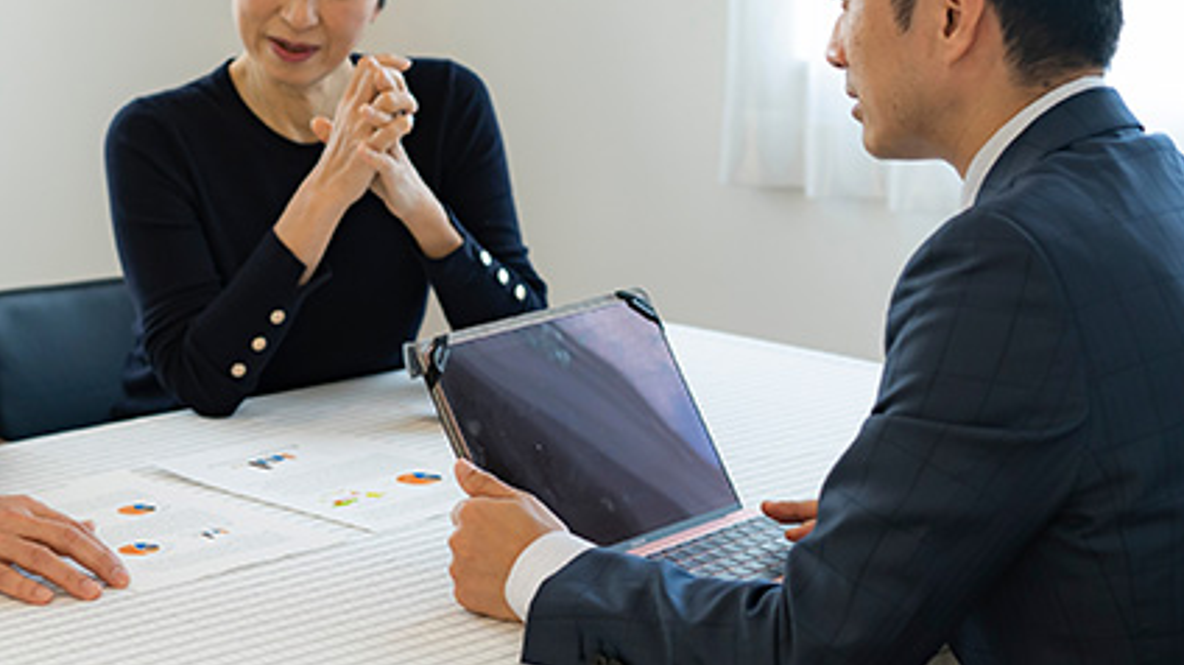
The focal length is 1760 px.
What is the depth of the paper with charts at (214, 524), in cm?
162.0
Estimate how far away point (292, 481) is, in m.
1.788
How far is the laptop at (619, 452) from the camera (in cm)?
162.7
